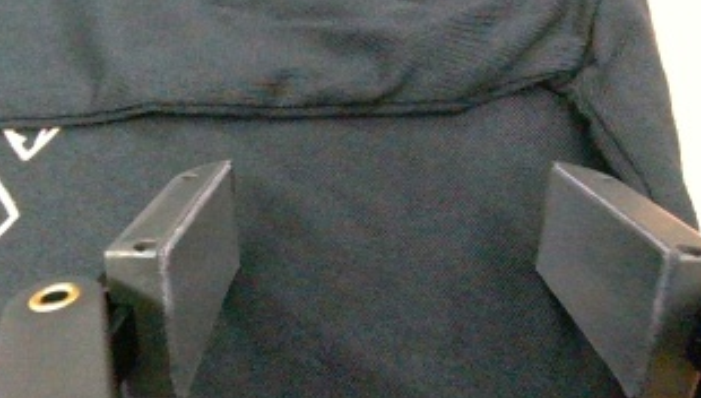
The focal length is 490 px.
How far would I have to move to get from the spot at (136,50) to the spot at (568,267) in a straight line, in inches? Roughly is fine. Around 4 inches
At what distance from the camera does the spot at (518,179) appear, in inches? Roughly is fine. Around 4 inches
How far off is the spot at (136,50) from whoever took this picture, in inches? Roughly is fine. Around 5 inches
Give me the range from the camera to the spot at (580,263). Measure in inches. Roughly is fine. Around 3 inches
The spot at (150,102) closer than the spot at (555,256)? True or false? False
what depth is the spot at (186,387) at
Measure in inches. Roughly is fine. Around 3 inches
